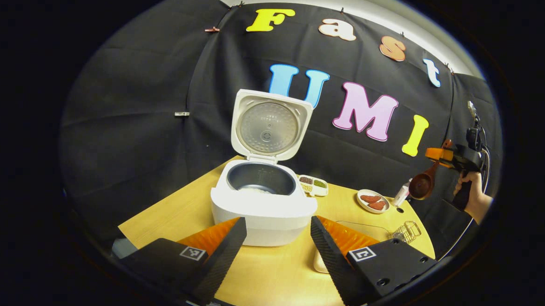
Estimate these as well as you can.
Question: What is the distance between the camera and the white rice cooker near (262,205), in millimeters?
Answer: The depth is 266 millimeters.

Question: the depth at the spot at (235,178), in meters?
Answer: The camera is 0.458 meters from the spot at (235,178).

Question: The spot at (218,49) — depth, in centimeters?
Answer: It's 71.1 centimeters away.

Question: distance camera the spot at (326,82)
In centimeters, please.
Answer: 69.8 centimeters from the camera.

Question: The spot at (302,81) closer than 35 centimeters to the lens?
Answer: No.

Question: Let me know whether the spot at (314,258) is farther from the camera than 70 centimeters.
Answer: No.

